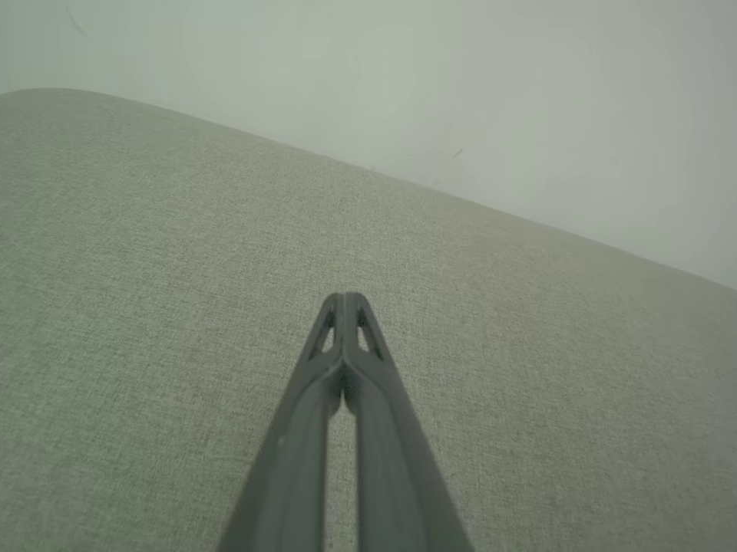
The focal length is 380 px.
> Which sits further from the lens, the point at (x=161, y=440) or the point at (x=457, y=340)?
point at (x=457, y=340)
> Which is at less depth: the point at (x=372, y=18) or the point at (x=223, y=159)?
point at (x=223, y=159)
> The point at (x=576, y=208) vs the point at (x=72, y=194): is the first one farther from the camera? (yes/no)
Yes
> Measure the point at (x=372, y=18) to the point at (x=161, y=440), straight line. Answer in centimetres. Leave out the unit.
51.0
